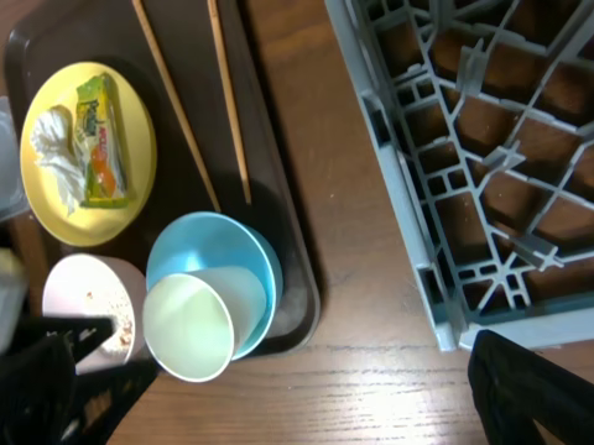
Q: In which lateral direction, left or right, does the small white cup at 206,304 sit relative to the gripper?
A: left
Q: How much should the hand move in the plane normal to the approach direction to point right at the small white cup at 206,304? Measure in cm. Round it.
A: 5 to the left; 12 down
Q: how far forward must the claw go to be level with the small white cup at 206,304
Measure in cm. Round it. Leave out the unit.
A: 18
